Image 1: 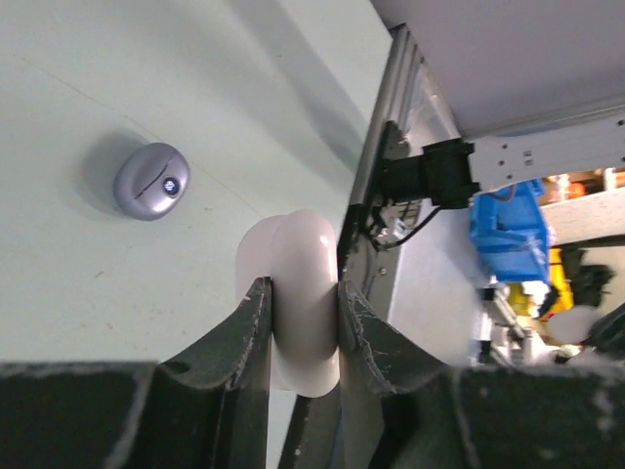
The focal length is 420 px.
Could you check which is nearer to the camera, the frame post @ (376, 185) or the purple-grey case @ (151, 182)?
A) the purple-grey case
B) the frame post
A
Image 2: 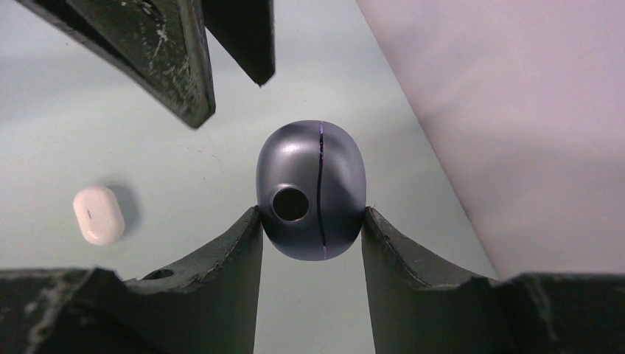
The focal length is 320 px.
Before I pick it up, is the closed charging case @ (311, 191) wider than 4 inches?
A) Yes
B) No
B
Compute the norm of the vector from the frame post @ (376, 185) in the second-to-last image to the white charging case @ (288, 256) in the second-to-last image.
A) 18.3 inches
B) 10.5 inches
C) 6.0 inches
A
